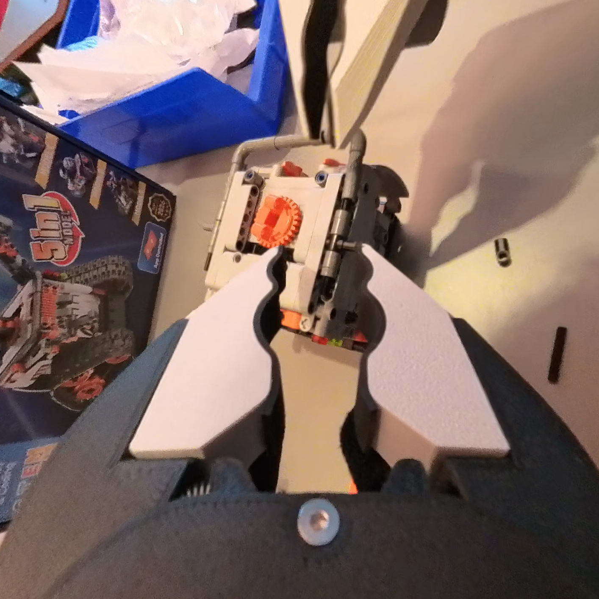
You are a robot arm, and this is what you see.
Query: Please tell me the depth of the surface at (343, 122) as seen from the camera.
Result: 5.4 inches
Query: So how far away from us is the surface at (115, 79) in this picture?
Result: 11.8 inches
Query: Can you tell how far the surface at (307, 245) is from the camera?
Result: 6.5 inches
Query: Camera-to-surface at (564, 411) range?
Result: 7.1 inches
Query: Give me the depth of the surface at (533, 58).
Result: 8.6 inches
